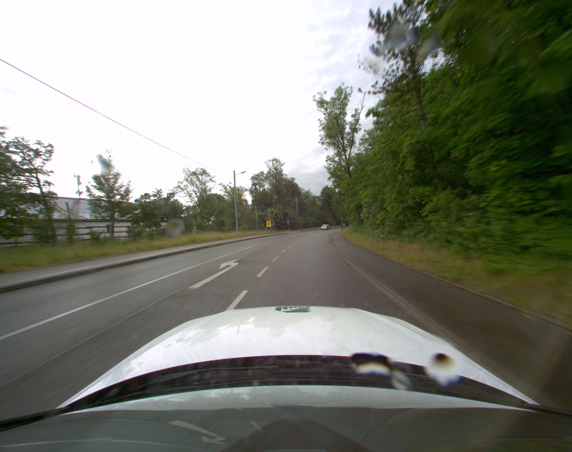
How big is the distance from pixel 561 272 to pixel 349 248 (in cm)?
907

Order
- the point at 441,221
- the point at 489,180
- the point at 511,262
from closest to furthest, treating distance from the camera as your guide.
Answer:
the point at 511,262 → the point at 489,180 → the point at 441,221

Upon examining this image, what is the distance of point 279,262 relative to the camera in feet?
29.1

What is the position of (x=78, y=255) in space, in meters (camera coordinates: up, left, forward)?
(-1.45, 10.27, 10.40)

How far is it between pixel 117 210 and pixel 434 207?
2324 cm

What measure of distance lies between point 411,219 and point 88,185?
926 inches

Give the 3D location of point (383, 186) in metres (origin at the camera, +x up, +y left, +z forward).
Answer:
(2.72, -6.69, 15.32)

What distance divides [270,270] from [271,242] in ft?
42.4

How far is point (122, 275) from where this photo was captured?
22.2 feet

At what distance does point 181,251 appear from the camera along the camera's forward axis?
1258 centimetres

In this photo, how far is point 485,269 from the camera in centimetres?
431

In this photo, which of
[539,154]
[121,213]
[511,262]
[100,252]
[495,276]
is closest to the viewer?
[495,276]

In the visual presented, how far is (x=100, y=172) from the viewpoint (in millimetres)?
18193

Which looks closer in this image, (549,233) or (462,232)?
(549,233)

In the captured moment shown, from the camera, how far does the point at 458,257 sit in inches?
208

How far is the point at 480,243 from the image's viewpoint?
16.7 feet

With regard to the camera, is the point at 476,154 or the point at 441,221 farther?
the point at 441,221

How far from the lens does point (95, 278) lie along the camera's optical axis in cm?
644

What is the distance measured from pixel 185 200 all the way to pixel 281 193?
99.2 feet

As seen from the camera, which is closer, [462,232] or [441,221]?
[462,232]

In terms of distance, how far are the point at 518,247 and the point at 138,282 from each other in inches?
362

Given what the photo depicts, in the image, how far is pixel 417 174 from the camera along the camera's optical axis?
892 centimetres

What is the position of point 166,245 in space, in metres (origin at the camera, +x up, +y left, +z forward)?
(-1.52, 9.37, 16.27)
